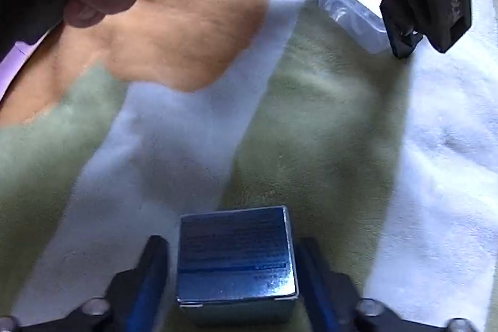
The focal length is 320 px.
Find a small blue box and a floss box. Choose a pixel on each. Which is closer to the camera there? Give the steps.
Small blue box: at (235, 263), depth ≈ 9.8 cm
Floss box: at (355, 9), depth ≈ 14.3 cm
Depths: 9.8 < 14.3
Closer: small blue box
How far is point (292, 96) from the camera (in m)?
0.154
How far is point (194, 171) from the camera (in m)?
0.145
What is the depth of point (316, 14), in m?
0.171
